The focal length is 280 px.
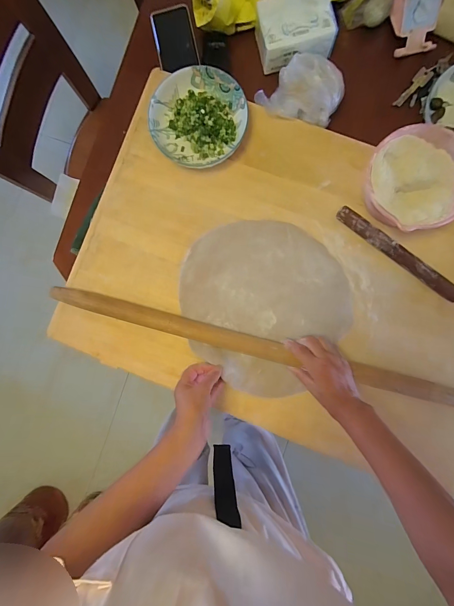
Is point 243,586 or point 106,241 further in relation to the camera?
point 106,241

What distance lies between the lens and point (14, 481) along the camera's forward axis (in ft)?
4.57

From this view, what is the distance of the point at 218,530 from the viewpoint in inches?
11.18

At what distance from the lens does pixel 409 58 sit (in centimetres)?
55.0

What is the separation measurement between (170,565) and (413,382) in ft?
1.52

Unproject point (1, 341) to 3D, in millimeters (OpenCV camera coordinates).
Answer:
(-1104, 189, 1382)

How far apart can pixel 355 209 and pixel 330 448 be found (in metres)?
0.42

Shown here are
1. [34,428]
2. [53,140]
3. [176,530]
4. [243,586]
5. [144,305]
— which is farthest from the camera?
[34,428]

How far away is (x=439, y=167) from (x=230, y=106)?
0.37 meters

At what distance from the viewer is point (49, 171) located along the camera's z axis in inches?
33.39

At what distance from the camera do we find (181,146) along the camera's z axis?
20.76 inches

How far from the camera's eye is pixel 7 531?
1.07 m

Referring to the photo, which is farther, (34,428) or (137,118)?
(34,428)

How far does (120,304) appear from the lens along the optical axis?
0.50 meters

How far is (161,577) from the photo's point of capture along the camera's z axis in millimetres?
222

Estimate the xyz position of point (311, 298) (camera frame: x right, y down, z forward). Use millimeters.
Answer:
(153, -7, 510)

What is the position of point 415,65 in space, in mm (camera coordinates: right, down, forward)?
(369, -463, 552)

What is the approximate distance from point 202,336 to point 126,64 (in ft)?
1.94

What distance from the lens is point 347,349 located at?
51.6 centimetres

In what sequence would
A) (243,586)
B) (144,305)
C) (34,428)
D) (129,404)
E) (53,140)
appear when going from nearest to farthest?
(243,586)
(144,305)
(53,140)
(129,404)
(34,428)

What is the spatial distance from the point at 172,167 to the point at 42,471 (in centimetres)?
166.7

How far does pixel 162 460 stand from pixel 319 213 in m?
0.47

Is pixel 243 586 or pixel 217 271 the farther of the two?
pixel 217 271
